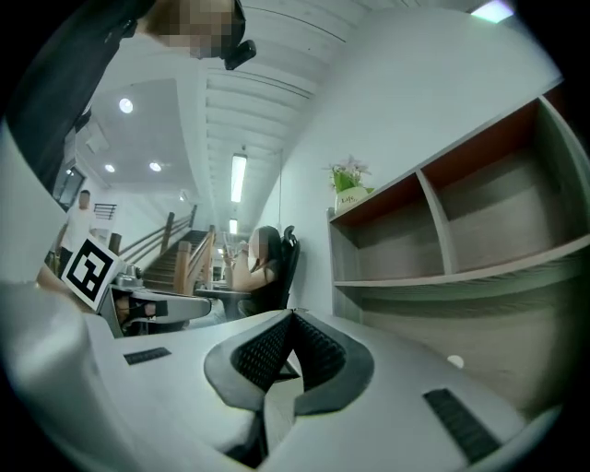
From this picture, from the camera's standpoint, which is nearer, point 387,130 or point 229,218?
point 387,130

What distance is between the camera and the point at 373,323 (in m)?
0.387

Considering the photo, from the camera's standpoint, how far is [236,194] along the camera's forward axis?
238.7cm

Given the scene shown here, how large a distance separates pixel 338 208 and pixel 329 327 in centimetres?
41.1

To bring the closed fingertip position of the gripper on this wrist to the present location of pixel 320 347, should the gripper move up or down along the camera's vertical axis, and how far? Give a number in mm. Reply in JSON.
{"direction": "down", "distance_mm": 20}

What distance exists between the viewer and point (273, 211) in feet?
6.341

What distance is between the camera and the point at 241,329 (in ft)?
0.241

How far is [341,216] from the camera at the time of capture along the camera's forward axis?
0.434 metres

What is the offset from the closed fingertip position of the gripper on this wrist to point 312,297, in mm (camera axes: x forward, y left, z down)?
(665, -106, 292)

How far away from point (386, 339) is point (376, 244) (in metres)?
0.435

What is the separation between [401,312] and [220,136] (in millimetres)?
2542

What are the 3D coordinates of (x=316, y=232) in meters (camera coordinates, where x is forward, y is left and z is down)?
(0.824, -0.129, -0.032)

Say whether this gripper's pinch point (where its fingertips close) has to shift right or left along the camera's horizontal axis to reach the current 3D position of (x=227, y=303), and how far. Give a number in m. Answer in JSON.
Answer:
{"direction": "left", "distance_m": 0.284}

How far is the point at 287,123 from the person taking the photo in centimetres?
157.8

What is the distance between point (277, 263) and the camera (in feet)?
2.709

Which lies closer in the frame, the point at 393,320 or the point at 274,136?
the point at 393,320

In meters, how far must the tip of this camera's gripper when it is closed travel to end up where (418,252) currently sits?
0.389

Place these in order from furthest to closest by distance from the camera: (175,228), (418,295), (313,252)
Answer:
1. (175,228)
2. (313,252)
3. (418,295)

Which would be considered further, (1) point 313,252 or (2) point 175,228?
(2) point 175,228

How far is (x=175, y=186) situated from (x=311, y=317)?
12.213 feet

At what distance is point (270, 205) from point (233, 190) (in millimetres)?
780

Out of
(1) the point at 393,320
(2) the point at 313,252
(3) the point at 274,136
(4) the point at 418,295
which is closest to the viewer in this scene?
(4) the point at 418,295

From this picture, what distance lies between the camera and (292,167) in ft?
4.572

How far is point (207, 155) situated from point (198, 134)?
567 millimetres

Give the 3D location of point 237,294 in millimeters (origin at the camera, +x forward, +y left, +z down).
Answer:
(553, 249, 244)

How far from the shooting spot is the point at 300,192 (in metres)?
1.133

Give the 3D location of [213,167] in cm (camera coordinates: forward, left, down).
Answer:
(212.6, 146.0, -127.0)
